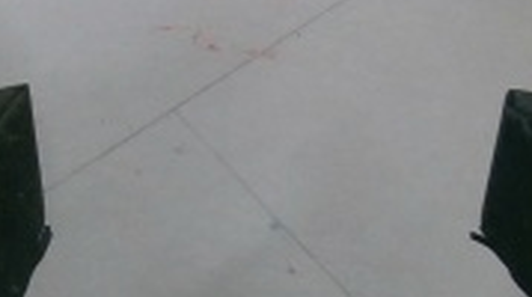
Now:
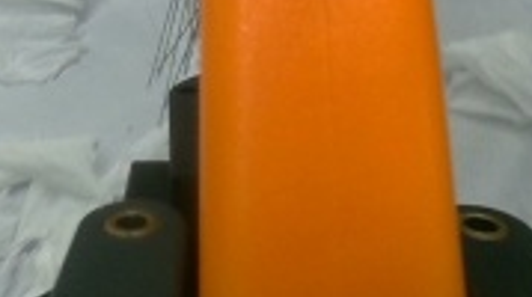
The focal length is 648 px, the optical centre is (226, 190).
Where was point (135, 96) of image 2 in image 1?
out of view
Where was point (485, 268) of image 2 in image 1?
on the gripper
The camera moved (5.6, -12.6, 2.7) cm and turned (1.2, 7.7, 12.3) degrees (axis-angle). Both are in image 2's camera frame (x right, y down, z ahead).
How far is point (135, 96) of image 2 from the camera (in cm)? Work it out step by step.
In image 1: out of view, so can't triangulate
Depth by eye ≈ 22.3 cm
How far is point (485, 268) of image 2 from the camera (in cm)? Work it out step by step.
In image 1: it moves with the camera, so can't triangulate
Depth by eye ≈ 7.5 cm
